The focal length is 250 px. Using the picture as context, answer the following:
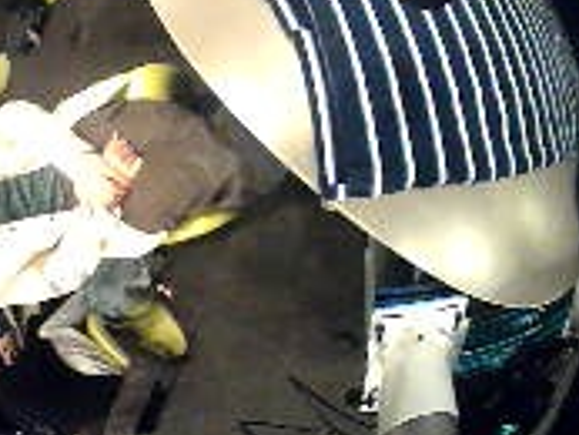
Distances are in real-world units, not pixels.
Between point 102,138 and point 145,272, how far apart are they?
2.545 feet

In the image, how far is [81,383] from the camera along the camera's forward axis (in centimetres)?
68.2

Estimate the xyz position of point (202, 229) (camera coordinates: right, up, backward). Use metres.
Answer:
(-0.219, -0.032, -0.630)

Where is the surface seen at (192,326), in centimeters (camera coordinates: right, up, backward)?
(-49.8, -63.2, -130.1)

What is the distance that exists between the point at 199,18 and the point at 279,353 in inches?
53.70

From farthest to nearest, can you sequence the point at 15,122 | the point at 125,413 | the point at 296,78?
the point at 125,413 → the point at 15,122 → the point at 296,78

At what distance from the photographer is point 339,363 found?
1.20 m

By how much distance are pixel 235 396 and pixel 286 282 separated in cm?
91.0

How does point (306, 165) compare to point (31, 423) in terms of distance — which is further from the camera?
point (31, 423)

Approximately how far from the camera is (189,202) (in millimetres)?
408

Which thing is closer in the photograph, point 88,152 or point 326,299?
point 88,152

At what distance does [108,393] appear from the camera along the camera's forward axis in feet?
2.45

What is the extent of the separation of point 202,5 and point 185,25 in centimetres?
2.7

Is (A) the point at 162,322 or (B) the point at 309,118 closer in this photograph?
(B) the point at 309,118

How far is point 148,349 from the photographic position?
3.751 ft

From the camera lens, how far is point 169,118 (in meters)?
0.46

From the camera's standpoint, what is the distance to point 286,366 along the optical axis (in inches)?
49.69

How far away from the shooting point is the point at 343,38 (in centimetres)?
18.7

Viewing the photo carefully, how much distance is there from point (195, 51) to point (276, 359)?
1379mm

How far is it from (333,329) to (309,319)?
117 mm

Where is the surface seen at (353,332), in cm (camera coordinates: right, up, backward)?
(31.6, -49.6, -114.2)

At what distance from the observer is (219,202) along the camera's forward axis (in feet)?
1.35

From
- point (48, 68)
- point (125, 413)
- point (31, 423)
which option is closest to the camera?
point (31, 423)
